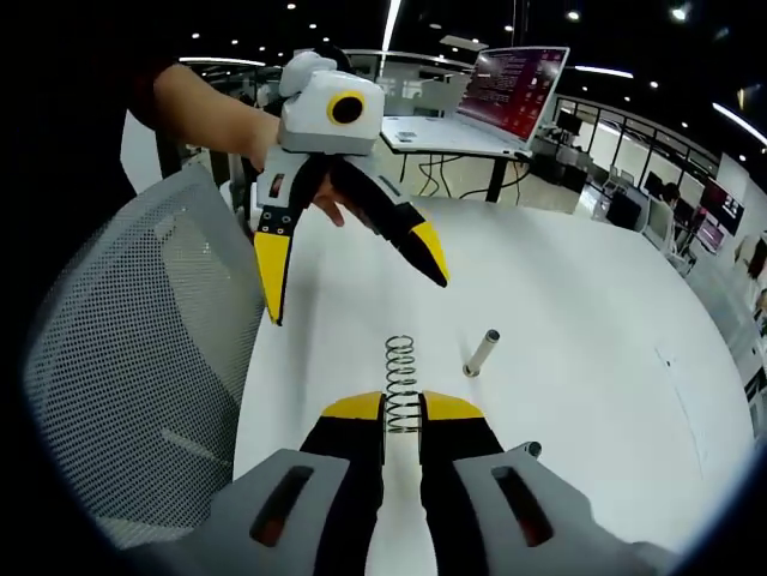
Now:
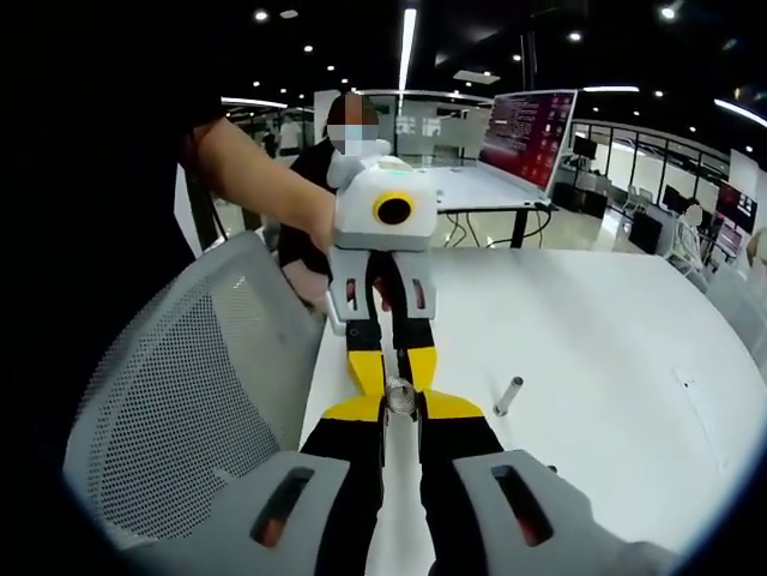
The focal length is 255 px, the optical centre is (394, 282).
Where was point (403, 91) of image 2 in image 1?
[386, 52]
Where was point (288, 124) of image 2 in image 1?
[266, 84]
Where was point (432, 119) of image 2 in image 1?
[413, 81]
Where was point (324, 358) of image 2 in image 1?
hidden
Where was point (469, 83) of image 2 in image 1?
[455, 48]
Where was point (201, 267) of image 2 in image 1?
[143, 201]
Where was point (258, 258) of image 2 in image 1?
[205, 193]
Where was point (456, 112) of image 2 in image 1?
[439, 76]
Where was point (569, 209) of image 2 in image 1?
[547, 180]
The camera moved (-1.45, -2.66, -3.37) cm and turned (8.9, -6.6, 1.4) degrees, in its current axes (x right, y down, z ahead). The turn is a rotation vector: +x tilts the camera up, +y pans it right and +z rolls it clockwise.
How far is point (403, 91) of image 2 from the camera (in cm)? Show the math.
In image 1: (386, 52)
Lens distortion: too large to triangulate
Estimated depth ≈ 456.3 cm
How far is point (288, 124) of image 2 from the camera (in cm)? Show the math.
In image 1: (266, 84)
Lens distortion: too large to triangulate
Estimated depth ≈ 443.0 cm
